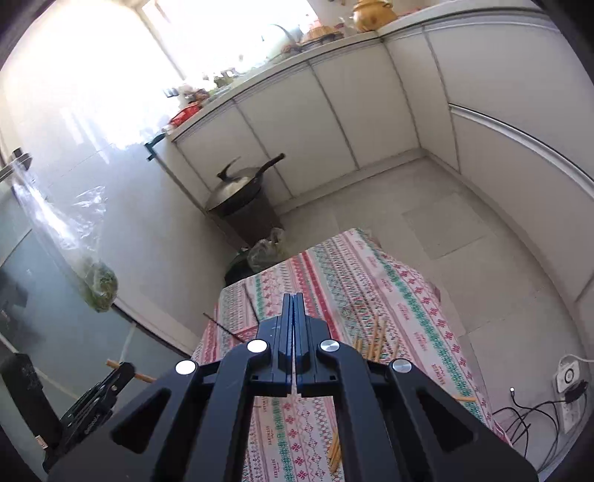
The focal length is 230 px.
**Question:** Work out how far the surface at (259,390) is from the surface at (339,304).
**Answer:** 41.0 cm

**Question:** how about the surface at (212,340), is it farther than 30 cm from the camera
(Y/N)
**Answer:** Y

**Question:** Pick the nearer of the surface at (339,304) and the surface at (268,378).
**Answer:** the surface at (268,378)

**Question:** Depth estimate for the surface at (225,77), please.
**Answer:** 129.1 cm

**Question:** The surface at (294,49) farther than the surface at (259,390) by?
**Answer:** 97.9 cm

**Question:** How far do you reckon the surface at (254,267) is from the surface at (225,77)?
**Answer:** 140.2 cm

